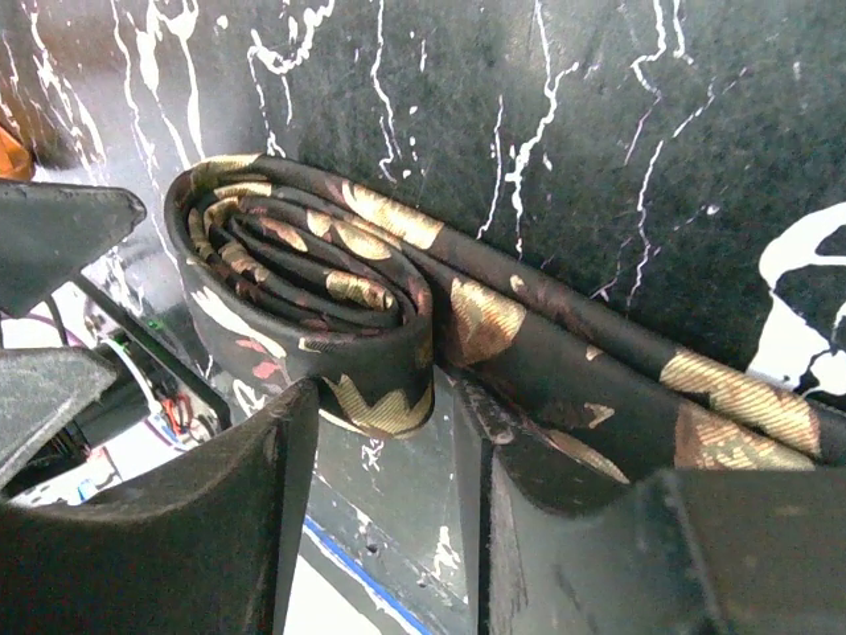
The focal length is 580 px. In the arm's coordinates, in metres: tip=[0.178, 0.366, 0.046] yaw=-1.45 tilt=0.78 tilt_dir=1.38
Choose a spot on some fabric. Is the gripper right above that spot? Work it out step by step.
Fabric: at (346, 294)
Spot straight below the gripper: (381, 391)
Error right in the picture ≈ -0.019 m
Error up in the picture ≈ 0.018 m
Picture right, in the arm's axes = (cos(yaw), sin(yaw)) = (cos(-1.45), sin(-1.45)) = (0.121, -0.993)
Picture up, in the arm's axes = (-sin(yaw), cos(yaw)) = (0.993, 0.121)
Move = error right × picture right + error up × picture up = -0.019 × (0.121, -0.993) + 0.018 × (0.993, 0.121) = (0.016, 0.021) m
New position = tip + move = (0.178, 0.366) + (0.016, 0.021) = (0.194, 0.387) m
Length of the move = √(0.016² + 0.021²) = 0.026 m
Lined up (within 0.02 m)? 0.026 ≥ 0.02, so no
